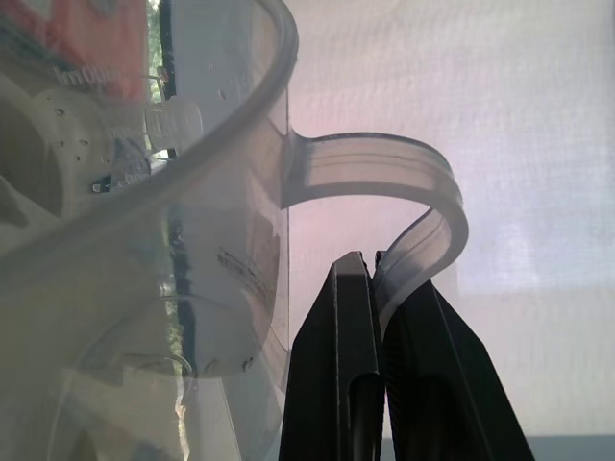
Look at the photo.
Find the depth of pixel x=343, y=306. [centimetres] about 7.0 centimetres
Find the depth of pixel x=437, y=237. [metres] about 0.077 metres
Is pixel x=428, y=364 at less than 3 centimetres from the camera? no
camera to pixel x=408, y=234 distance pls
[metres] about 0.080 metres
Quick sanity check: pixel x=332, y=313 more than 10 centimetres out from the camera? no
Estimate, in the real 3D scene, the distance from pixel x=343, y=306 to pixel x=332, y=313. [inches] about 0.1 inches
